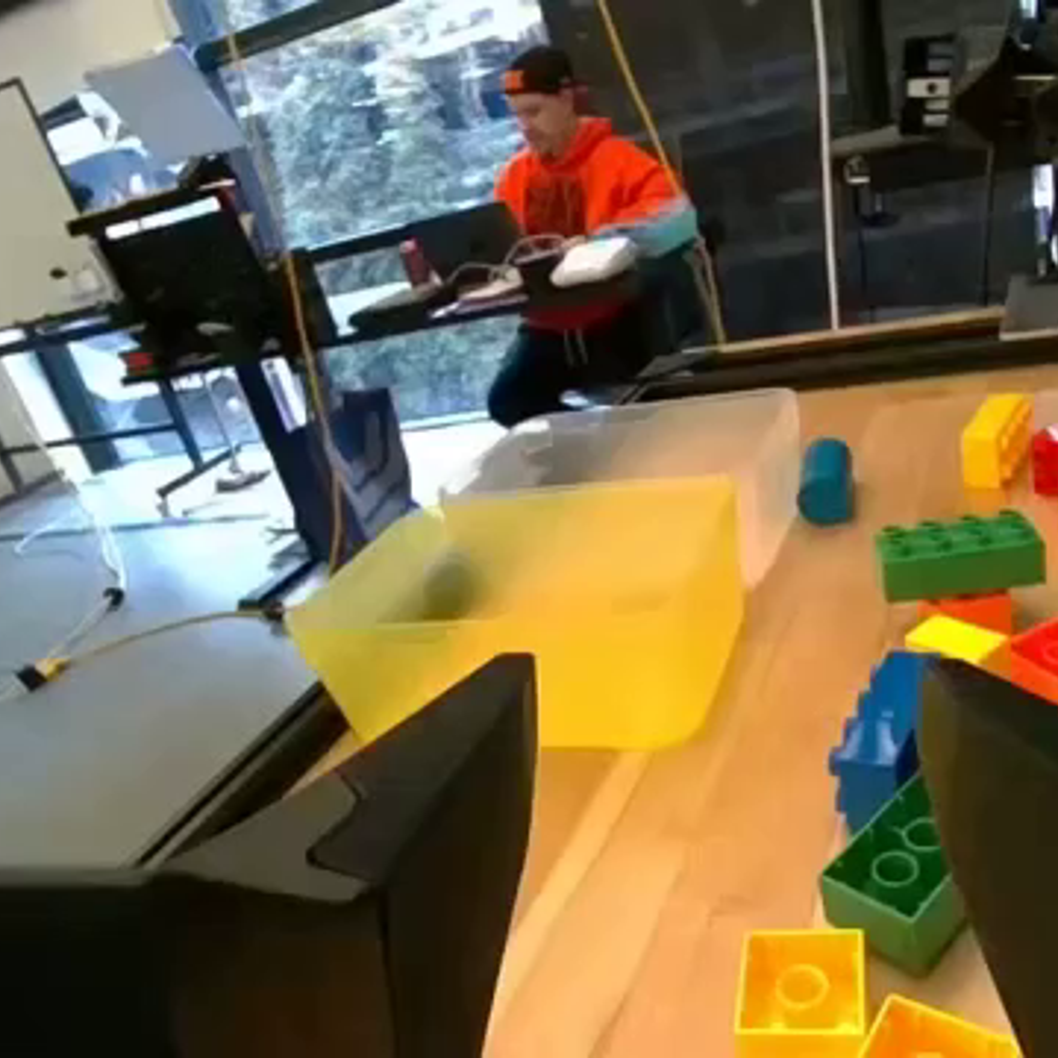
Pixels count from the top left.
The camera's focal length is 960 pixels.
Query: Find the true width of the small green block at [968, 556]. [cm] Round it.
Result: 3 centimetres
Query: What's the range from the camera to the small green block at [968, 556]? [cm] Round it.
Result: 38 centimetres
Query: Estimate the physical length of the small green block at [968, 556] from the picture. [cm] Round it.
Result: 6 centimetres
